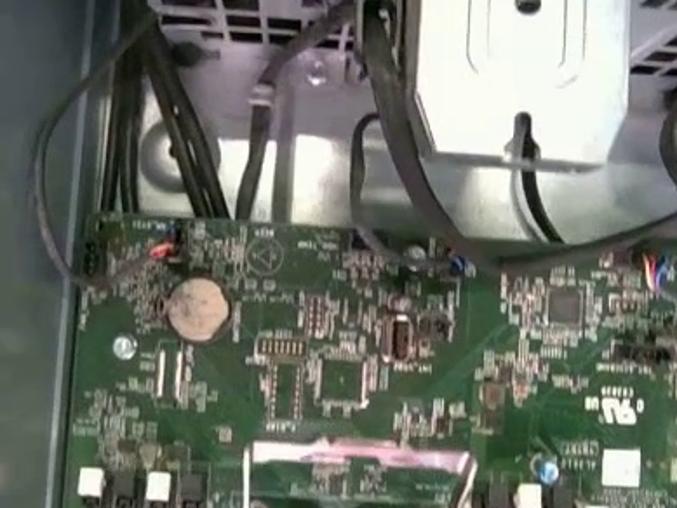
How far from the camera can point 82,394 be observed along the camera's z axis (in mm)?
224

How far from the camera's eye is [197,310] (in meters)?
0.222

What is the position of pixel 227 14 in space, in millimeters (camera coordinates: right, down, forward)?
(-35, -76, 218)

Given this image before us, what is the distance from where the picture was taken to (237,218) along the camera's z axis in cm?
24.2

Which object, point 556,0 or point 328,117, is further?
point 328,117

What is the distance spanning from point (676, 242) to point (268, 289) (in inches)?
5.77

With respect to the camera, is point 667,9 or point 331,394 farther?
point 331,394

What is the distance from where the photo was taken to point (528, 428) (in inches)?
9.20

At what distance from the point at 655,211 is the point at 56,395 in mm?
218

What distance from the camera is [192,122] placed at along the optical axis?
0.788 feet

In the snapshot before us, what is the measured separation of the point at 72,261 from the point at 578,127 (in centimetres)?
15.5

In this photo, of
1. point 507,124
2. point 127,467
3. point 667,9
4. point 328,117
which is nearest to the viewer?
point 507,124

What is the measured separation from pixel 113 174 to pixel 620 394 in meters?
0.191

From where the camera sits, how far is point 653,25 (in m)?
0.208

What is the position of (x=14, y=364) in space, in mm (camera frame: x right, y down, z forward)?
(-88, 30, 184)

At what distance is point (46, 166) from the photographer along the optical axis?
0.196 metres

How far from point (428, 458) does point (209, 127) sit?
0.457ft

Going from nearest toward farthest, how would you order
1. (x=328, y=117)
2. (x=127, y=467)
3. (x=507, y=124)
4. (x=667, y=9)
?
(x=507, y=124) → (x=667, y=9) → (x=127, y=467) → (x=328, y=117)

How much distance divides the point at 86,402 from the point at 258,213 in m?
0.087

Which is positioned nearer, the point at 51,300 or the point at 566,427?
the point at 51,300

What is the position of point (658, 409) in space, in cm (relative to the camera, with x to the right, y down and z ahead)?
(10.9, 5.3, 23.7)

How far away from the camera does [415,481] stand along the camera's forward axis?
229 mm

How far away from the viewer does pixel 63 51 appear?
0.668ft
